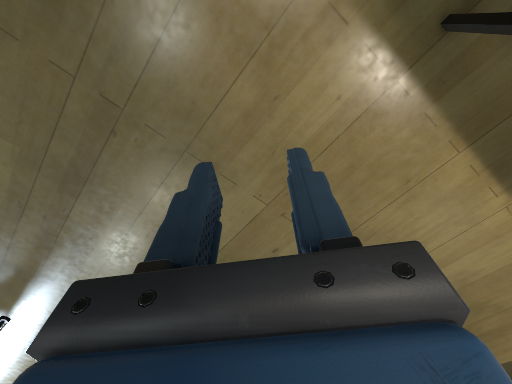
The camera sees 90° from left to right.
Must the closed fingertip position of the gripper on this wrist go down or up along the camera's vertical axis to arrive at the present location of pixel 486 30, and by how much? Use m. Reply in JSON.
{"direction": "up", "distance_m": 0.439}

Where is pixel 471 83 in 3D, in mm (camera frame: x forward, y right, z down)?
(976, 820, -413)

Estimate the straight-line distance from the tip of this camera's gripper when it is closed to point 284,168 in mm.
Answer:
1040

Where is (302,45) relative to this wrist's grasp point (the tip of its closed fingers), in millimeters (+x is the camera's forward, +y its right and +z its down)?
(753, 166, -508)

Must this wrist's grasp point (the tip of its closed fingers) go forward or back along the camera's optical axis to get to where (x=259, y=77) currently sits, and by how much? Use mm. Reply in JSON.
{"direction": "forward", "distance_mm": 811}

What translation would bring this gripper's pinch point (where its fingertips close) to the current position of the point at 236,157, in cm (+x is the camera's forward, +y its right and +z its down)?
(99.5, -8.5, -14.5)

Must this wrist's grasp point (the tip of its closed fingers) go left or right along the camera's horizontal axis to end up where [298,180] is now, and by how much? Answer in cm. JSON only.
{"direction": "right", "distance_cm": 2.1}

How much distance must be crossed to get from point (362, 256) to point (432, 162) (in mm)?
1353

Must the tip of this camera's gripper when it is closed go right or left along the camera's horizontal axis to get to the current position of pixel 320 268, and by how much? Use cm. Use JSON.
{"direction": "right", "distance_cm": 1.7}

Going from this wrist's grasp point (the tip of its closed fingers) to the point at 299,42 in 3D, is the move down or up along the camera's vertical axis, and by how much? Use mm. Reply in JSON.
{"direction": "up", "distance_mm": 515}

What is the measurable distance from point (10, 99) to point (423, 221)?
1.95m

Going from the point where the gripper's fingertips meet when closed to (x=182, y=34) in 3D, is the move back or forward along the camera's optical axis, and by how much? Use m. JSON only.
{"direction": "forward", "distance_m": 0.734}

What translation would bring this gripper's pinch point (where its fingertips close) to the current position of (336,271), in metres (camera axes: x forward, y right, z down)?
(-0.093, 0.021, 0.028)

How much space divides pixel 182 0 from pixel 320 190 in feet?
3.27

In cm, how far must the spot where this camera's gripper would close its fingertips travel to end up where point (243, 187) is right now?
108.6

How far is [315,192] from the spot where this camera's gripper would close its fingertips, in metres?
0.06

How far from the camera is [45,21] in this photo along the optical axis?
867mm

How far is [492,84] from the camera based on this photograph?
97.8 centimetres

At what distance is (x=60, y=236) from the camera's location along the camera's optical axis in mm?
1416

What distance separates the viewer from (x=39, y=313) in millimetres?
1831
